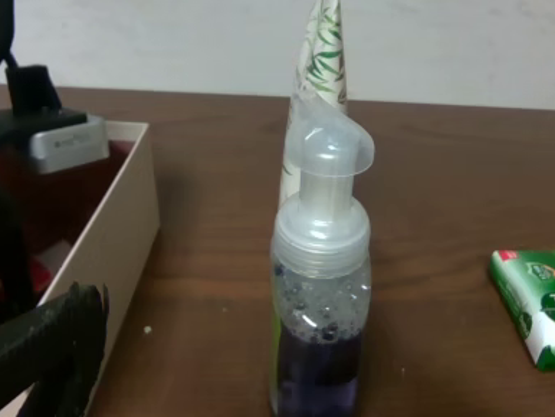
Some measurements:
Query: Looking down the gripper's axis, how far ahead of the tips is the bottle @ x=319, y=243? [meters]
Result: Roughly 0.081 m
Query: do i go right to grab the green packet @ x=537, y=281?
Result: Yep
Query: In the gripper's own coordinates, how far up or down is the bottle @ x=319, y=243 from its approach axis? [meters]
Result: 0.036 m down
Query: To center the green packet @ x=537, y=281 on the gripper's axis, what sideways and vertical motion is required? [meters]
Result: 0.138 m to the right / 0.138 m down
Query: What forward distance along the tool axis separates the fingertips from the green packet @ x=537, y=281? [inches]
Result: Roughly 7.2 in
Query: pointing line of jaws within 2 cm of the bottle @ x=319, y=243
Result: Nope
